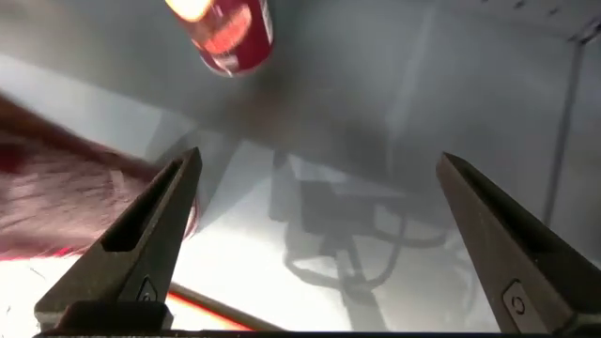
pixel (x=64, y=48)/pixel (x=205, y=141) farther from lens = Pixel (x=64, y=48)
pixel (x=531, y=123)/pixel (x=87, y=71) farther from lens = Pixel (x=87, y=71)
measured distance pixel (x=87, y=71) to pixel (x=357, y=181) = 270 millimetres
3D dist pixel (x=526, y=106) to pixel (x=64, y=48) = 415 millimetres
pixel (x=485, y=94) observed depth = 236 millimetres
